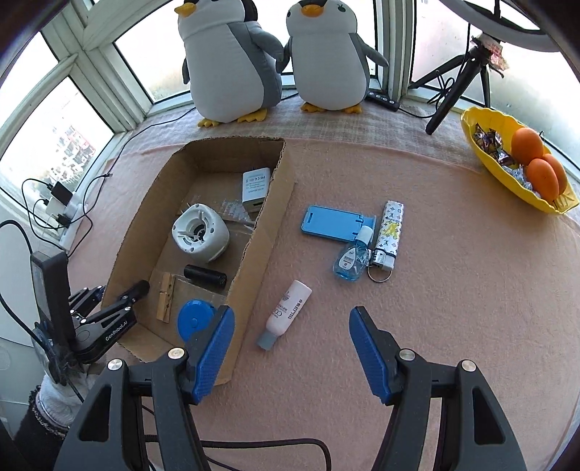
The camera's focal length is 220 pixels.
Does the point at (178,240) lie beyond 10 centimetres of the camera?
yes

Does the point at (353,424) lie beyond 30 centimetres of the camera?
no

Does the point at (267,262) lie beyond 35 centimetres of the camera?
no

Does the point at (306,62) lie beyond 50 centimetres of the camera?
no

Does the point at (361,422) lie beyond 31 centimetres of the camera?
no

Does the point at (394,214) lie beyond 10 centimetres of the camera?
yes

